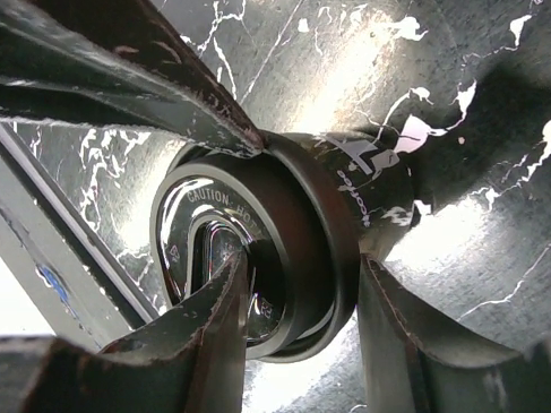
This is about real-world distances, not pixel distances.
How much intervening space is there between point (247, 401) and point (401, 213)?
222mm

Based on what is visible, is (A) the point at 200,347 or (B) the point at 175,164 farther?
(B) the point at 175,164

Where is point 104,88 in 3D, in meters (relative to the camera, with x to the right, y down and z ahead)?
(-0.039, -0.027, 0.105)

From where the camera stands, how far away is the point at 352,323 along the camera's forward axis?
10.25 inches

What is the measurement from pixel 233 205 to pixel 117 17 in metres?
0.070

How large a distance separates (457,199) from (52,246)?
388 millimetres

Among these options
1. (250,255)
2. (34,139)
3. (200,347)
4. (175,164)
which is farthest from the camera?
(34,139)

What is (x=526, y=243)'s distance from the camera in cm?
19.0

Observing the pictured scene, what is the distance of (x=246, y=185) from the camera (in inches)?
5.23

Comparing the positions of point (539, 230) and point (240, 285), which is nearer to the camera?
point (240, 285)

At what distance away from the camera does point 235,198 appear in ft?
0.451

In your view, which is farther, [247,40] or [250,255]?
[247,40]

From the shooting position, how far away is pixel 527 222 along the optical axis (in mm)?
188

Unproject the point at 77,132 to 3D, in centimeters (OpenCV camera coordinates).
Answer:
(-16.0, -6.0, 37.1)

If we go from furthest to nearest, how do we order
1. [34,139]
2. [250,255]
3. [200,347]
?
[34,139]
[250,255]
[200,347]

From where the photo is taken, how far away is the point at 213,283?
0.370 ft

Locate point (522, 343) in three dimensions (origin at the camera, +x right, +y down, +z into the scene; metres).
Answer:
(0.119, 0.066, 0.203)

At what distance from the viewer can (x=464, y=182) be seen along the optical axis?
0.654ft

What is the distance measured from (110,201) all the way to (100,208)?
0.71 inches

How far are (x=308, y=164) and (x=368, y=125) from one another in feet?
0.322

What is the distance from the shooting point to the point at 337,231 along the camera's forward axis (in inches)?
5.16

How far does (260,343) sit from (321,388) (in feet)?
0.538

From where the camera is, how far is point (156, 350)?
7.2 cm
